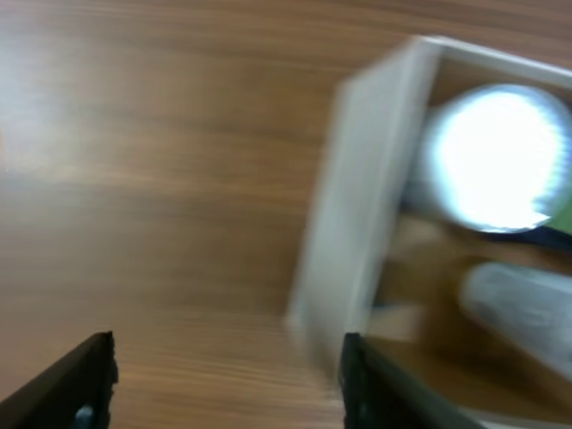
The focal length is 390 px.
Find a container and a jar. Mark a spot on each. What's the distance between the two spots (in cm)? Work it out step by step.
Container: pixel (361, 226), depth: about 20.6 cm
Jar: pixel (498, 154), depth: about 20.6 cm
Gap in the image plane: about 8.3 cm
Depth gap = 20.6 - 20.6 = 0.0 cm
Distance = sqrt(gap in the image plane^2 + depth gap^2) = sqrt(8.3^2 + 0.0^2) = 8.3 cm
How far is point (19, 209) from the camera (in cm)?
27.2
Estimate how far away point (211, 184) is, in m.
0.281
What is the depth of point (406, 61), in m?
0.187
